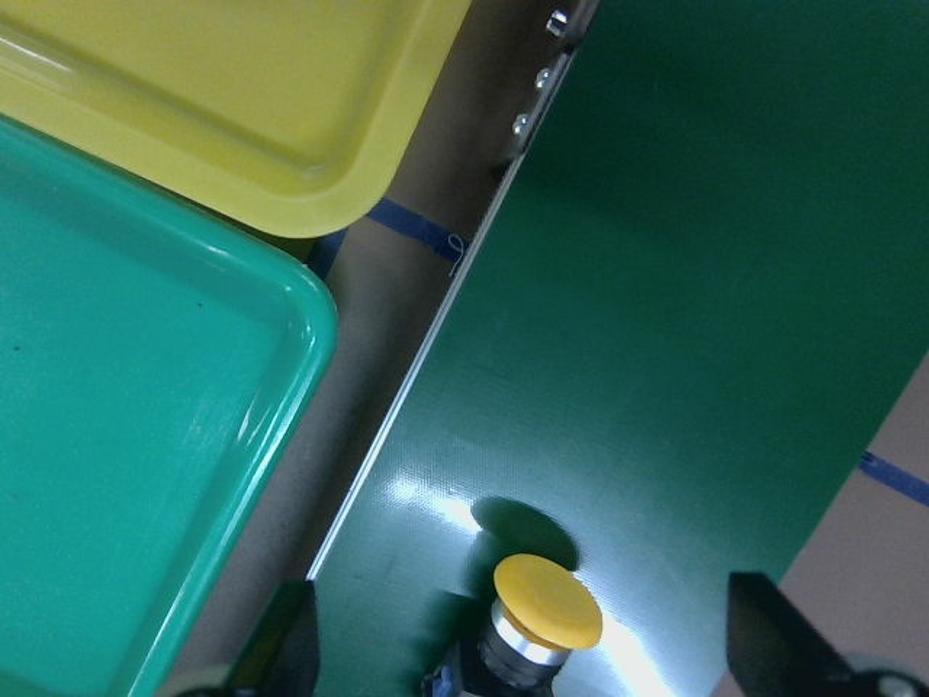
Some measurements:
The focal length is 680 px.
Looking at this picture, how long is the half-hidden yellow button?
38 millimetres

Looking at this photo, what's the depth of the half-hidden yellow button?
216 millimetres

